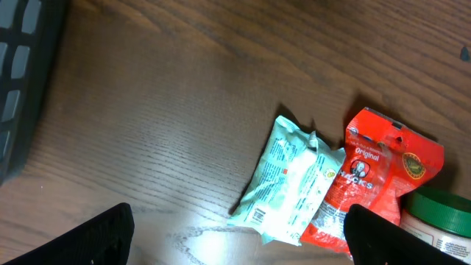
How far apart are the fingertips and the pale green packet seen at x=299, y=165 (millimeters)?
About 155 millimeters from the pale green packet seen at x=299, y=165.

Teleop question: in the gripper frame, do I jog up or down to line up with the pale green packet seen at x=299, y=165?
In the gripper frame, the vertical direction toward the pale green packet seen at x=299, y=165 is down.

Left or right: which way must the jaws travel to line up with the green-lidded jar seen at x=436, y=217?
right

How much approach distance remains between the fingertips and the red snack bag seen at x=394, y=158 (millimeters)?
That'd be 131 millimeters.

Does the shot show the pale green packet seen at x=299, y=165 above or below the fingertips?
The pale green packet seen at x=299, y=165 appears above the fingertips in the shot.

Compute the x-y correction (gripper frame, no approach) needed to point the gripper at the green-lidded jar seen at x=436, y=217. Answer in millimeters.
To line the gripper up with the green-lidded jar seen at x=436, y=217 in its own frame, it should move 192 millimeters to the right and 101 millimeters down.

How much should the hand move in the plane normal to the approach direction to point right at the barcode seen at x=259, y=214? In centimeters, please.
Aligning the claw with the barcode seen at x=259, y=214 in the end effector's frame takes 2.4 centimeters to the right and 11.5 centimeters down.

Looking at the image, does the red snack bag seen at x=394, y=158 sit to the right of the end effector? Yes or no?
Yes.

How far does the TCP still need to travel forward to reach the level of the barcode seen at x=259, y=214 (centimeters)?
Approx. 11.7 centimeters.

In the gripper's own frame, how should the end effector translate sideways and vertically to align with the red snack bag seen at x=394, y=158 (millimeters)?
The sideways and vertical offset from the gripper's axis to the red snack bag seen at x=394, y=158 is 158 millimeters to the right and 55 millimeters down.

